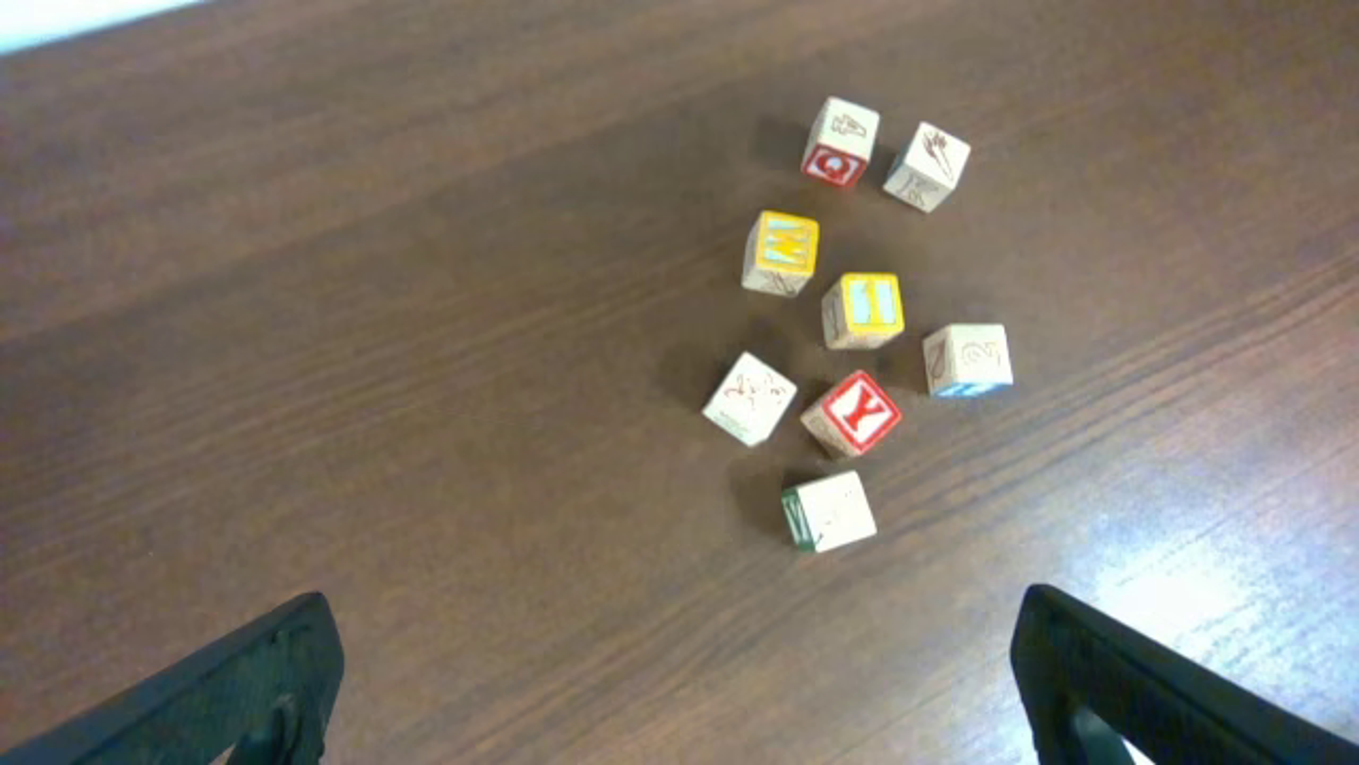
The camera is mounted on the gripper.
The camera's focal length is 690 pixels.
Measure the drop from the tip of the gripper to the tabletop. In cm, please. 24.0 centimetres
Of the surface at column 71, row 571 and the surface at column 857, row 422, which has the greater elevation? the surface at column 857, row 422
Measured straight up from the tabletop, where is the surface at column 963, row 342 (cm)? 3.0 centimetres
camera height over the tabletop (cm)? 34.0 centimetres
